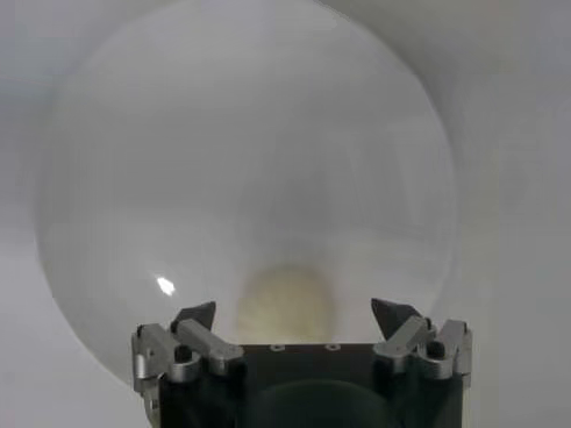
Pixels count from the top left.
Find the distance between pixel (291, 44) and the camera. Answer: around 28.5cm
distance pixel (486, 26) and pixel (291, 44) Answer: around 16.4cm
Depth estimate for pixel (486, 26), please. Answer: around 31.5cm
